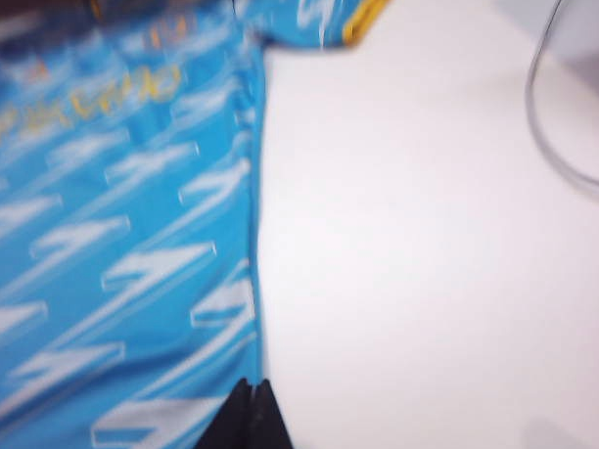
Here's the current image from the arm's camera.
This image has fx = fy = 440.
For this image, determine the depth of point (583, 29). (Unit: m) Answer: 0.366 m
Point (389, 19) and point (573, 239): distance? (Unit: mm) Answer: 296 mm
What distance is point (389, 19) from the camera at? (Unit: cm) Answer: 45.3 cm
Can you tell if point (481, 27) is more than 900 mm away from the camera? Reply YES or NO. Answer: NO
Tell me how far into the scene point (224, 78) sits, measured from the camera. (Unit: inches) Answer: 18.4 in
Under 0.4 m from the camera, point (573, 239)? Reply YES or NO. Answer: YES
